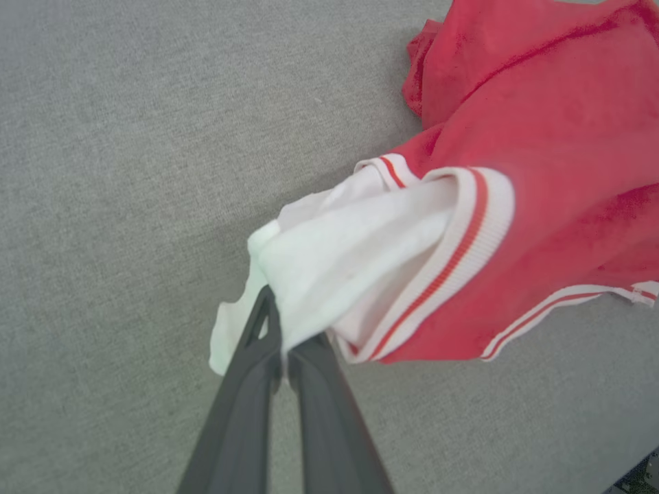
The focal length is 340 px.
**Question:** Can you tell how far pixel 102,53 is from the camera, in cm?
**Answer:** ~19.1 cm

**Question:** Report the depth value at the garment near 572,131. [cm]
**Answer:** ~14.2 cm

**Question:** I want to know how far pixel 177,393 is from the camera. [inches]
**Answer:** ~6.0 in

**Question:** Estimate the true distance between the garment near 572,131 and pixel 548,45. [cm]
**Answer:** ~4.8 cm

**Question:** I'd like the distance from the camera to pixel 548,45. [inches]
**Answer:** ~6.2 in

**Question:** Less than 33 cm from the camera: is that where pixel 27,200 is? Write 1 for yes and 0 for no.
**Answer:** 1

